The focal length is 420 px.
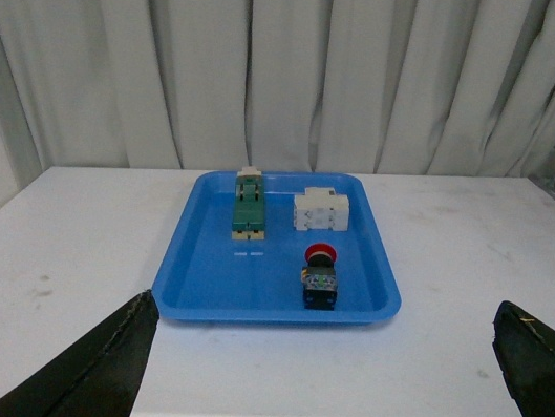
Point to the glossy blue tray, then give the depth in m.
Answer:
(192, 277), 0.511 m

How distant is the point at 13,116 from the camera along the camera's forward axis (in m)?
0.673

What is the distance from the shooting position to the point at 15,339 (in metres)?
0.426

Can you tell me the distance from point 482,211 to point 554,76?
9.36 inches

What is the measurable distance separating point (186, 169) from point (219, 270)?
0.927 feet

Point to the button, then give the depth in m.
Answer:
[320,277], 0.462 m

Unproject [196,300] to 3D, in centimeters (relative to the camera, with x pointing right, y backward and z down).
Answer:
(-9.2, -47.7, 10.5)

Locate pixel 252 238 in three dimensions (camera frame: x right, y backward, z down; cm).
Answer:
(-3.4, -57.0, 4.1)

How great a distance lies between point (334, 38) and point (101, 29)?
1.146 feet

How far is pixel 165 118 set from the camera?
69.0 cm

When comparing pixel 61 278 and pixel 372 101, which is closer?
pixel 61 278

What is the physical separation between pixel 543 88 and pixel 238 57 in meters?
0.482

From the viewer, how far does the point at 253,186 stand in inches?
24.00

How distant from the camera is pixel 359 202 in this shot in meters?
0.607

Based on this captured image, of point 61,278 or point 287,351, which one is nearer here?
point 287,351

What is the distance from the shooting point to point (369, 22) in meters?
0.610

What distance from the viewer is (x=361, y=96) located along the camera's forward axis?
66.6cm

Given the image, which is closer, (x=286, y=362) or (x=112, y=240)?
(x=286, y=362)

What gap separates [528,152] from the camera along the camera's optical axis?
721mm
